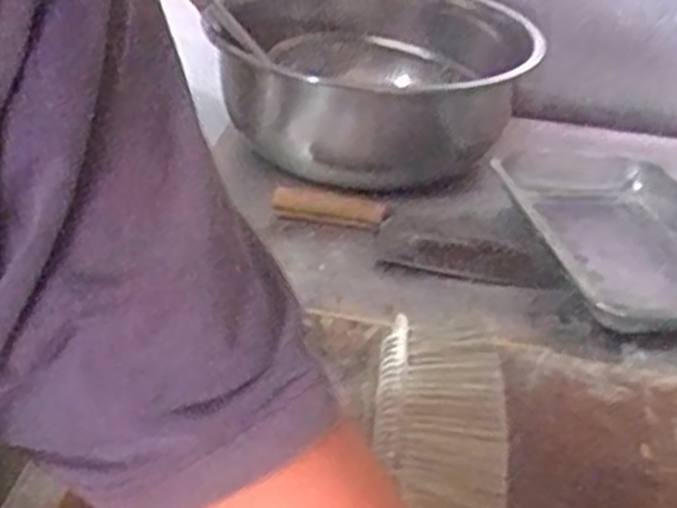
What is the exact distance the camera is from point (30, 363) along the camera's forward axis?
0.268 metres

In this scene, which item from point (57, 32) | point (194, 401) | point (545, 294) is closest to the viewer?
point (57, 32)

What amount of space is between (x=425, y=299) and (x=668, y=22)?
571 millimetres

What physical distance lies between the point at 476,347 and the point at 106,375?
0.439m

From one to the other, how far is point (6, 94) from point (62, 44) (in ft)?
0.063

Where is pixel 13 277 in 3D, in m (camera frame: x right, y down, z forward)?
(-0.090, 0.006, 0.258)

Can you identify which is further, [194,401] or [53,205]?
[194,401]

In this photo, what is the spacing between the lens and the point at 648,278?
908 millimetres

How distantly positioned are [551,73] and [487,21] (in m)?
0.138

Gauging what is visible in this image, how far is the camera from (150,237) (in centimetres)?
27.7

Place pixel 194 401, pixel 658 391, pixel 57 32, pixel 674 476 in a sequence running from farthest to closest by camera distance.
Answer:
pixel 658 391
pixel 674 476
pixel 194 401
pixel 57 32

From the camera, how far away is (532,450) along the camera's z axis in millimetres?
646

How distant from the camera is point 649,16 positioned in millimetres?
1195

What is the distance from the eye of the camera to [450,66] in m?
1.180

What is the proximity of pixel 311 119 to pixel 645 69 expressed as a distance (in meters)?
0.500

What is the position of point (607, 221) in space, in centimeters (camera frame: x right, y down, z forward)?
(28.9, -3.4, 101.9)

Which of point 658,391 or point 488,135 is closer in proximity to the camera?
point 658,391

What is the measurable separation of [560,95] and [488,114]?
0.887 feet

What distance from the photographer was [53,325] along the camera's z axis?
26.7 cm

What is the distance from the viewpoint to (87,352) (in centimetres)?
27.6

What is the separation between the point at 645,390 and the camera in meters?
0.710

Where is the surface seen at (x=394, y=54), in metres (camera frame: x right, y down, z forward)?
(0.070, -0.249, 1.185)

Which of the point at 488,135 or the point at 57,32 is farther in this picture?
the point at 488,135
